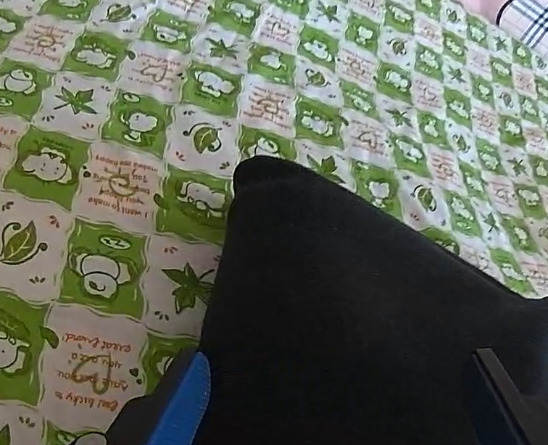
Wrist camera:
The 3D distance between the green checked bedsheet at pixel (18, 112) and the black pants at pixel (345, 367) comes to 209 mm.
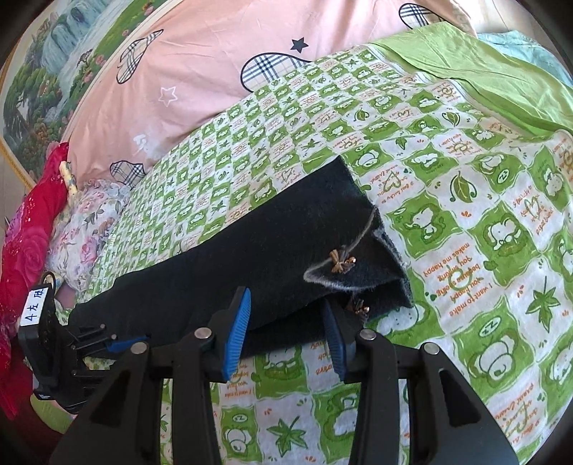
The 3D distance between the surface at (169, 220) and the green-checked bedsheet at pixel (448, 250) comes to 421 mm.
